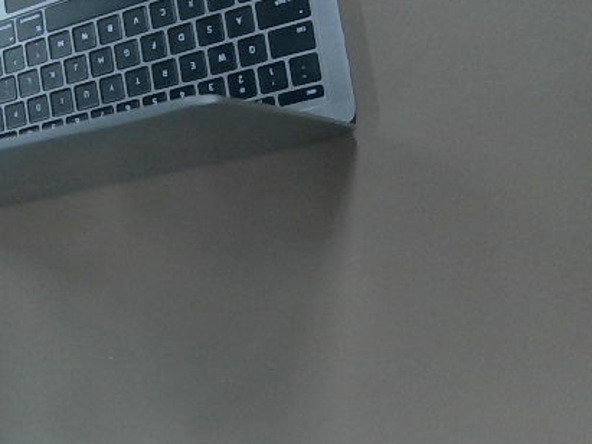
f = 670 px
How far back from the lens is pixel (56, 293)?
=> 16.9 inches
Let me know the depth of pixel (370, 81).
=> 14.5 inches
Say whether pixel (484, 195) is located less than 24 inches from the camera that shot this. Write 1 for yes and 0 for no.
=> 1
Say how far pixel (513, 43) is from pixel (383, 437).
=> 8.5 inches
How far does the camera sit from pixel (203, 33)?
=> 15.2 inches
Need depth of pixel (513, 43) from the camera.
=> 13.7 inches
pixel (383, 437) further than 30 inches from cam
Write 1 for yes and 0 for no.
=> 0
